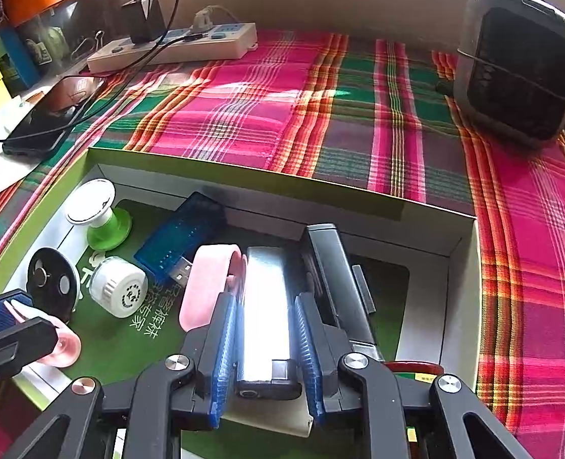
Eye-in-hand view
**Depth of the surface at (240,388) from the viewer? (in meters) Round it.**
The depth is 0.10m.

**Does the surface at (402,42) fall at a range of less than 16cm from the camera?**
No.

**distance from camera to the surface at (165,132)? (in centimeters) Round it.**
Its depth is about 24cm.

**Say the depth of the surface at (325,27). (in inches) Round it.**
That's 15in.

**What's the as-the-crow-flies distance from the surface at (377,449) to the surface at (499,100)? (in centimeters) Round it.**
They're about 27cm apart.

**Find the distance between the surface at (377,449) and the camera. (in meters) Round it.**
The depth is 0.05m.

